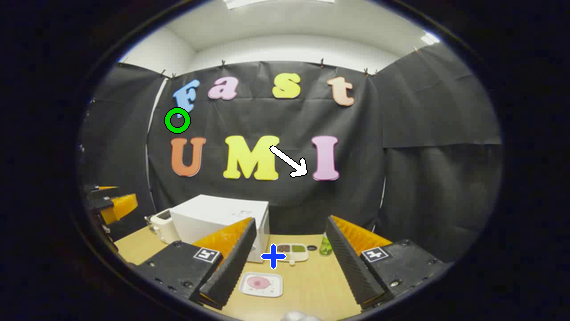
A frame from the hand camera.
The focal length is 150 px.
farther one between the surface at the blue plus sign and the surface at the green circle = surface at the green circle
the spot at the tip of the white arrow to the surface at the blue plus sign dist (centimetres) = 58
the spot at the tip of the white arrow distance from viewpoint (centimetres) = 90
